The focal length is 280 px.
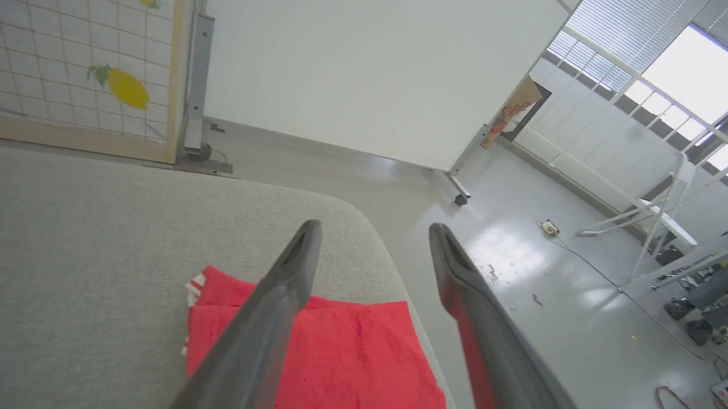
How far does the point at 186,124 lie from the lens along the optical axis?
0.863 metres

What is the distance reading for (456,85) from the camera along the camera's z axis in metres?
1.138

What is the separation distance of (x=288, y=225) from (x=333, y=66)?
740mm

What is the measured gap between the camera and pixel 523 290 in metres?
1.251

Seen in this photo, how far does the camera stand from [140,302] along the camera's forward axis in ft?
0.710

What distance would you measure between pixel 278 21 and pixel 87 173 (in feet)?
2.275

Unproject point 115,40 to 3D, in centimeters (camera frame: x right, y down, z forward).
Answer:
(-52.5, -34.3, 56.7)

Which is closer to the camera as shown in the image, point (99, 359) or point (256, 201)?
point (99, 359)

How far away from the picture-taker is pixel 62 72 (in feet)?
1.871

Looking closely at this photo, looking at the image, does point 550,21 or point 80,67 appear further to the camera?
point 550,21

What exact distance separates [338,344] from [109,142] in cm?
81.9

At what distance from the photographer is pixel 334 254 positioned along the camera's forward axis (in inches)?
14.26

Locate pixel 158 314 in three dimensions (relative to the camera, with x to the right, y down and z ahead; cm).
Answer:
(-16.1, 8.8, 21.5)

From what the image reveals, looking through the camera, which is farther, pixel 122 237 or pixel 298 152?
pixel 298 152

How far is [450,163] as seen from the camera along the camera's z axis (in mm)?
1445

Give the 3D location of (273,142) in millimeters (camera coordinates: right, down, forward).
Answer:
(-376, -248, 1155)

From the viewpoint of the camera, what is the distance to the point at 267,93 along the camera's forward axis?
3.000ft

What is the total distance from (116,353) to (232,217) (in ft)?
0.553

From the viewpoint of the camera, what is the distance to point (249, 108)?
3.041 feet

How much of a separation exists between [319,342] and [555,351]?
3.905ft

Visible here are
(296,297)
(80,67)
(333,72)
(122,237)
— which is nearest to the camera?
(296,297)

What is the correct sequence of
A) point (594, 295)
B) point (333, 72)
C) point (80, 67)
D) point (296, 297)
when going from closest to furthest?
point (296, 297)
point (80, 67)
point (333, 72)
point (594, 295)

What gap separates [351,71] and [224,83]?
1.325 feet
